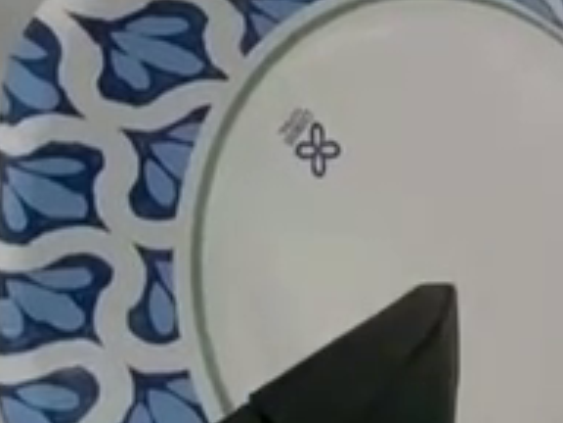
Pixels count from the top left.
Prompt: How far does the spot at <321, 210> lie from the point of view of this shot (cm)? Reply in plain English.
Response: I'd say 23.7 cm.

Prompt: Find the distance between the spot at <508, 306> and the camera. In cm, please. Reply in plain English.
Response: 20.8 cm from the camera.

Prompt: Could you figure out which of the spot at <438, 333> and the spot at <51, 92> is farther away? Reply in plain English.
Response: My answer is the spot at <51, 92>.

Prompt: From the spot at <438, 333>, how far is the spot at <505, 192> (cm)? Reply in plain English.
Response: It comes to 12.2 cm.

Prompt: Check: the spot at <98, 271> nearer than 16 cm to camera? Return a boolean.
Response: False

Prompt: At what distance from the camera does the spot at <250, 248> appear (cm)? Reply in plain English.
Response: It's 24.9 cm away.

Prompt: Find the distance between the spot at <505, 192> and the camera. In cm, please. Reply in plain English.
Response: Looks like 20.7 cm.

